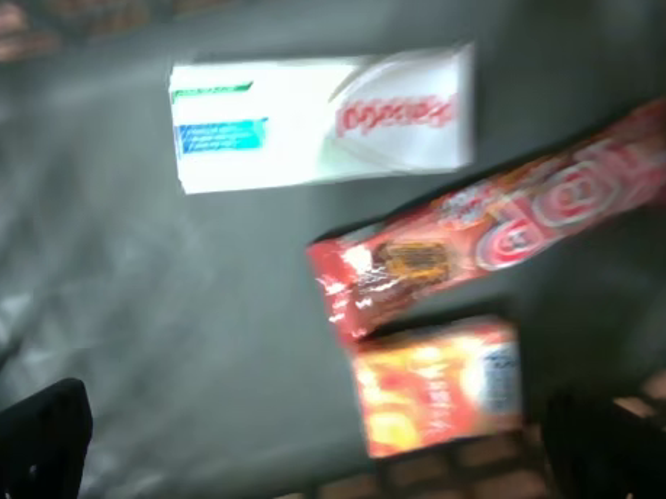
Is the orange packet located at column 437, row 386 left or right of the gripper, and by how much? Use centimeters. Count right as positive.
=> +5.8
For alignment with the long red wrapped bar located at column 502, row 215, would you move the gripper left or right?
=> right
What up/down adjustment of the end effector, in its own frame, centers it on the white toothpaste box located at column 319, row 119? Use centimeters. Use signs: + is up.
=> +3.0
From the tips of the fingers, how far forward along the approach axis is the long red wrapped bar located at column 502, row 215? Use centimeters.
=> 12.7
if the hand moves 23 cm straight ahead, does it still fall short of the orange packet located at column 437, row 386
Write 1 for yes and 0 for no.
=> 0
How far back from the lens is the white toothpaste box located at column 319, row 119? Use centimeters.
=> 19.5
